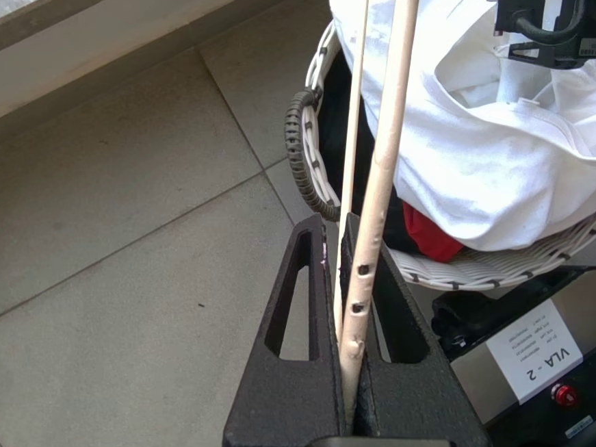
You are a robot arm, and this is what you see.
Suppose the image is mirrored so that its top and bottom trade places. Is the white garment located at (528, 134) then on the right or left side?
Answer: Right
To get the round white woven laundry basket located at (480, 271) out of the picture by the longest sideways route, do I slide it left or right?
Answer: Left
